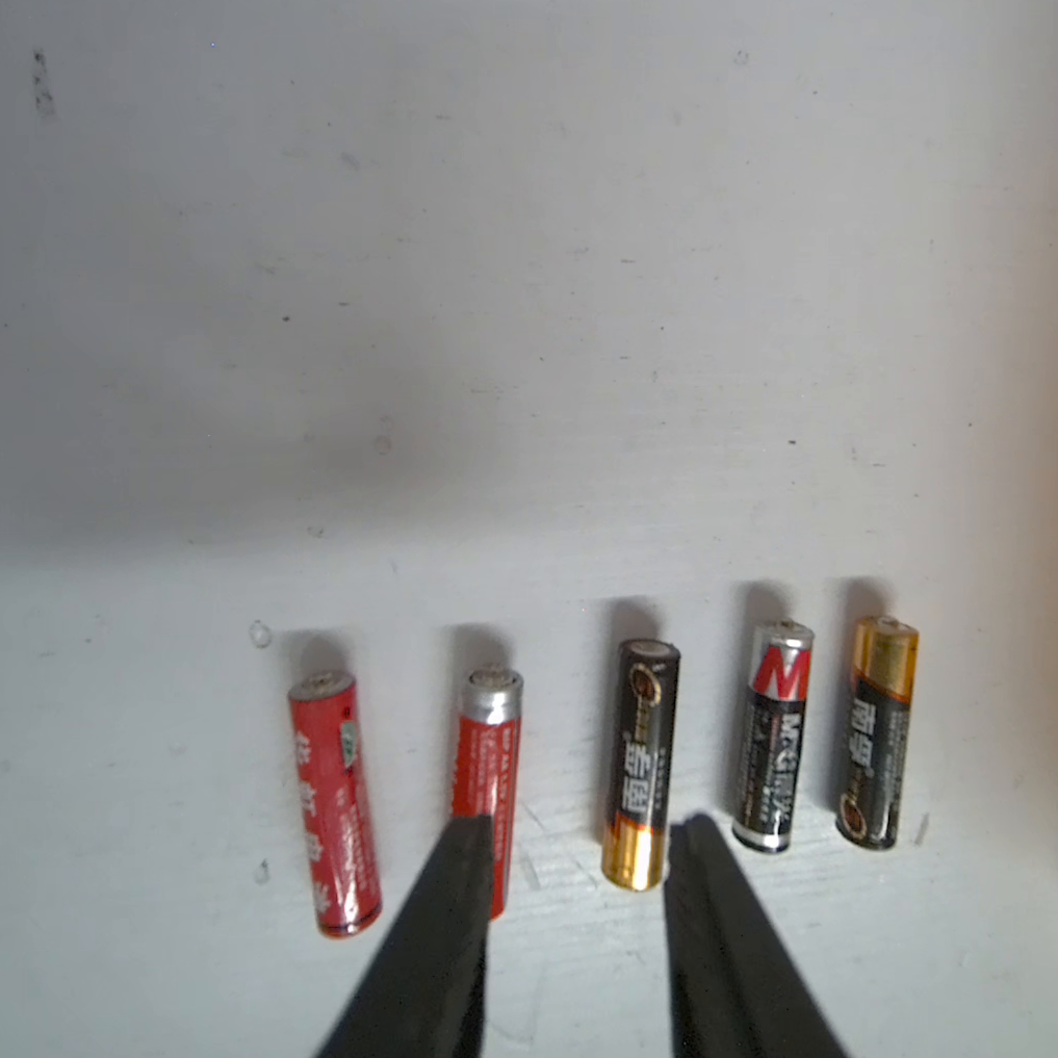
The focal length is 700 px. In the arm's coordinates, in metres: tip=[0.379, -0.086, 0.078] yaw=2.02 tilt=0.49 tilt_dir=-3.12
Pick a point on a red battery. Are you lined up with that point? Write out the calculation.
Red battery: at (487, 775)
Spot straight below the gripper: (529, 692)
Offset right in the image ≈ -0.009 m
Offset up in the image ≈ -0.014 m
Image right, in the arm's axes = (cos(yaw), sin(yaw)) = (cos(2.02), sin(2.02)) = (-0.434, 0.901)
Image up, in the arm's axes = (-sin(yaw), cos(yaw)) = (-0.901, -0.434)
Move = offset right * image right + offset up * image up = -0.009 * (-0.434, 0.901) + (-0.014) * (-0.901, -0.434) = (0.017, -0.002) m
Goal = tip + move = (0.379, -0.086) + (0.017, -0.002) = (0.396, -0.088) m
Distance to move = sqrt(0.017^2 + (-0.002)^2) = 0.017 m
Lined up (within 0.02 m)? 0.017 < 0.02, so yes
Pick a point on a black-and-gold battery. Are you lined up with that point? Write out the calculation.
Black-and-gold battery: at (642, 765)
Spot straight below the gripper: (529, 692)
Offset right in the image ≈ 0.023 m
Offset up in the image ≈ -0.016 m
Image right, in the arm's axes = (cos(yaw), sin(yaw)) = (cos(2.02), sin(2.02)) = (-0.434, 0.901)
Image up, in the arm's axes = (-sin(yaw), cos(yaw)) = (-0.901, -0.434)
Move = offset right * image right + offset up * image up = 0.023 * (-0.434, 0.901) + (-0.016) * (-0.901, -0.434) = (0.004, 0.028) m
Goal = tip + move = (0.379, -0.086) + (0.004, 0.028) = (0.383, -0.058) m
Distance to move = sqrt(0.004^2 + 0.028^2) = 0.028 m
Lined up (within 0.02 m)? 0.028 >= 0.02, so no
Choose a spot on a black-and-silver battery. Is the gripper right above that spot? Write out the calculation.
Black-and-silver battery: at (773, 743)
Spot straight below the gripper: (529, 692)
Offset right in the image ≈ 0.054 m
Offset up in the image ≈ -0.014 m
Image right, in the arm's axes = (cos(yaw), sin(yaw)) = (cos(2.02), sin(2.02)) = (-0.434, 0.901)
Image up, in the arm's axes = (-sin(yaw), cos(yaw)) = (-0.901, -0.434)
Move = offset right * image right + offset up * image up = 0.054 * (-0.434, 0.901) + (-0.014) * (-0.901, -0.434) = (-0.011, 0.055) m
Goal = tip + move = (0.379, -0.086) + (-0.011, 0.055) = (0.368, -0.031) m
Distance to move = sqrt((-0.011)^2 + 0.055^2) = 0.056 m
Lined up (within 0.02 m)? 0.056 >= 0.02, so no
